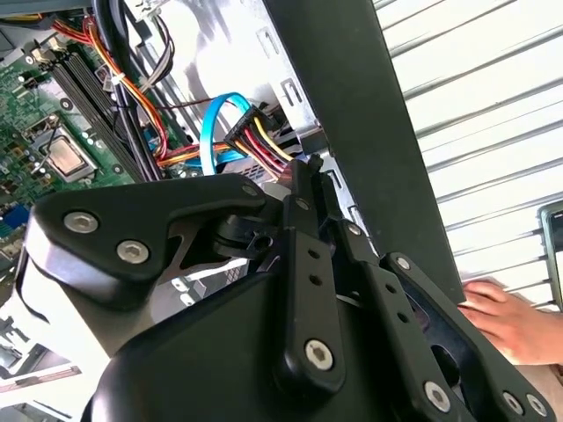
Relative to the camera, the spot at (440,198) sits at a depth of 363 mm.
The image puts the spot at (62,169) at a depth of 360 mm.
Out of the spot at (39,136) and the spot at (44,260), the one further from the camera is the spot at (39,136).
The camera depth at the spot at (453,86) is 303 mm.
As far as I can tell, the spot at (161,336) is 61 mm from the camera.
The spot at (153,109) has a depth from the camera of 242 mm.
